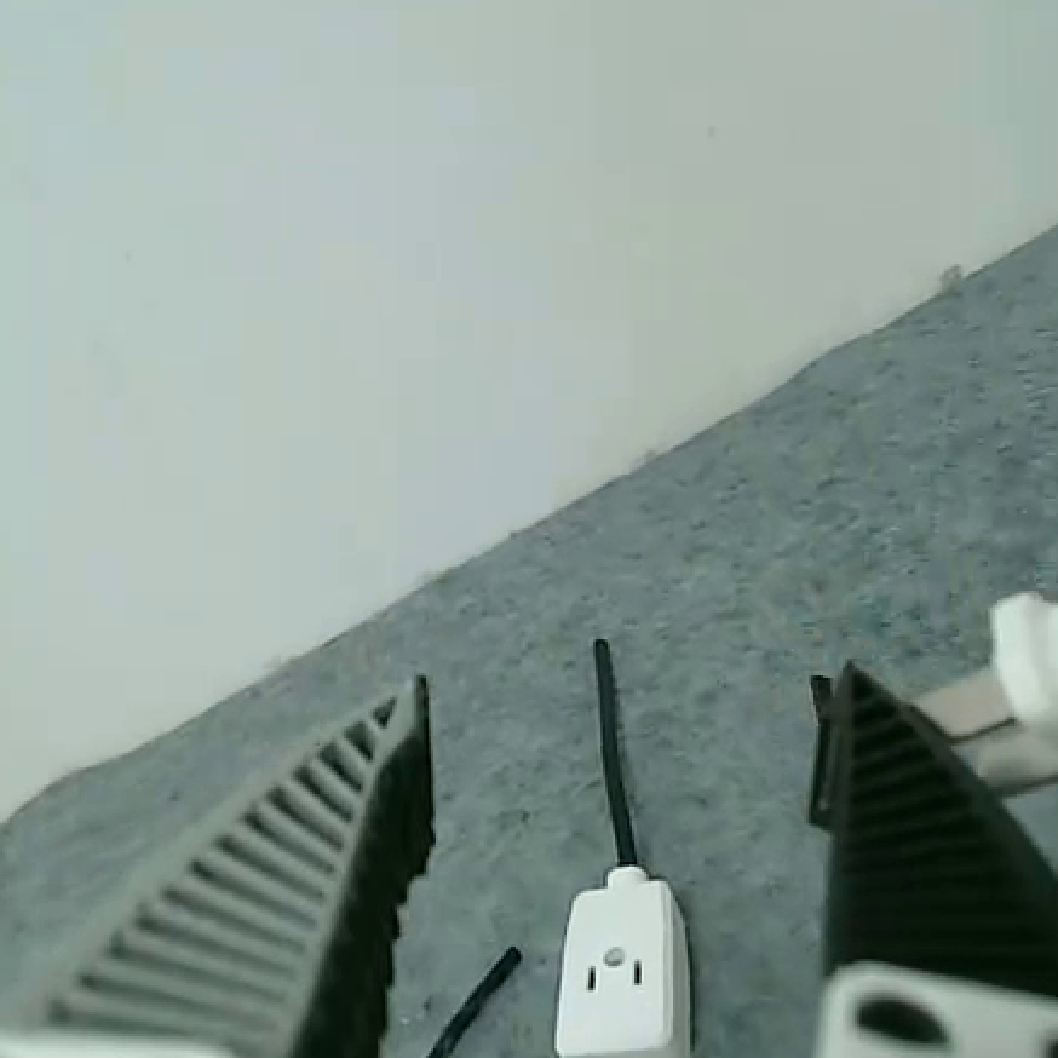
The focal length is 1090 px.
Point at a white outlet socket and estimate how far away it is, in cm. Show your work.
Pixel: (623, 998)
Opposite edges: (560, 980), (688, 980)
Size in the image = 688 − 560 = 128 px
Physical size ≈ 3.2 cm
Depth = focal length × physical size / size in the image = 1090 × 3.2 / 128 = 27.2 cm
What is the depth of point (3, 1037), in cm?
7.3
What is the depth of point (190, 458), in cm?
46.4
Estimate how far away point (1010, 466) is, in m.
0.418
